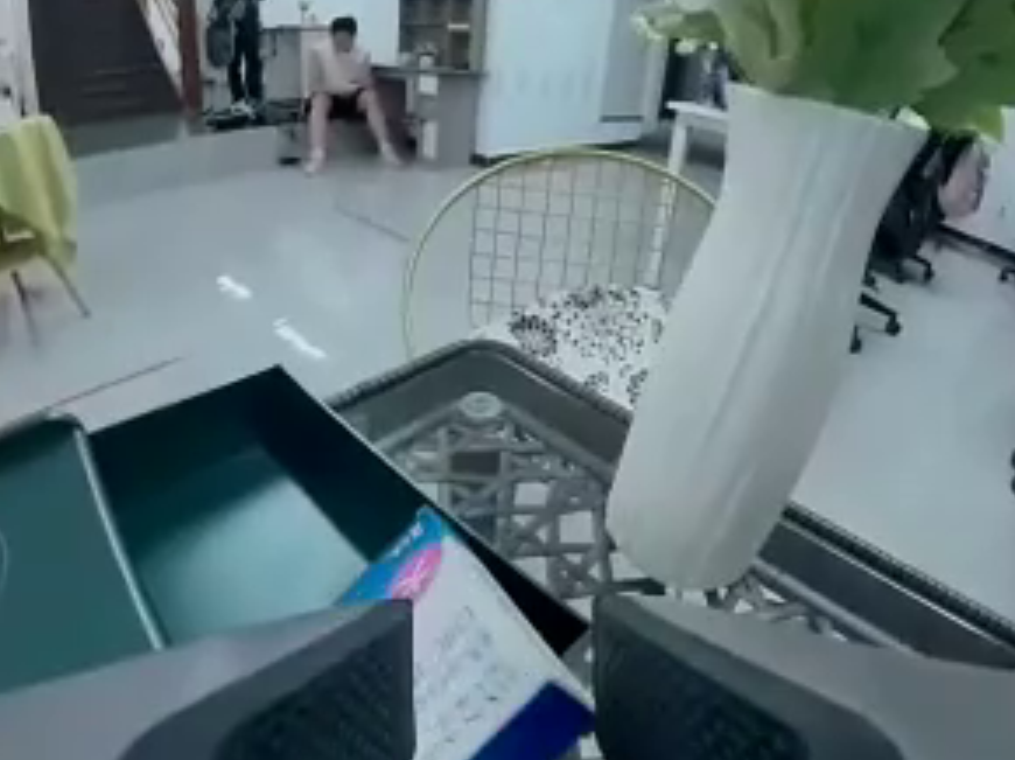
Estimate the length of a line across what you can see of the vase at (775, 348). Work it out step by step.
Physical size ~ 7.4 cm
Edge pixels: (667, 315), (841, 369)
Apparent size = sqrt((841 - 667)**2 + (369 - 315)**2) = 182 px
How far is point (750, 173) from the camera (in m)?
0.17
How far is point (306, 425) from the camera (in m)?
0.28
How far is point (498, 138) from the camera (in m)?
3.83
